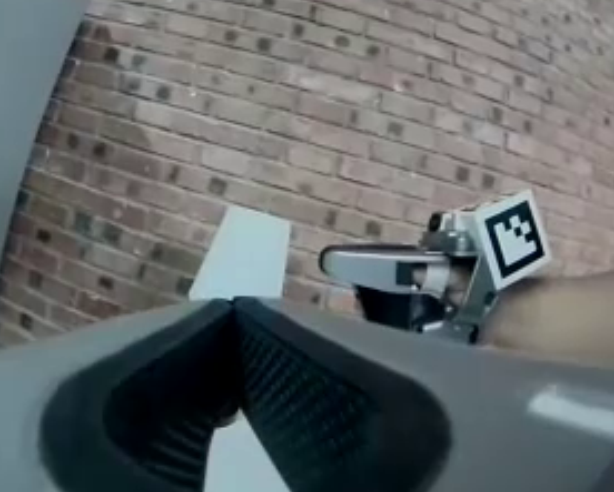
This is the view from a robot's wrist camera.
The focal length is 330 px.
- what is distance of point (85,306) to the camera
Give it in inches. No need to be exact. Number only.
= 28
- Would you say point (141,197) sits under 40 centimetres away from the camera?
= No
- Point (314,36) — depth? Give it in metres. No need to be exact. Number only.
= 0.70
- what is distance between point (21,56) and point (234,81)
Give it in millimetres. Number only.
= 463
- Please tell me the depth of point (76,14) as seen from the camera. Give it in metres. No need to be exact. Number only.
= 0.50
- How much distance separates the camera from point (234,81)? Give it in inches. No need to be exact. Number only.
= 27
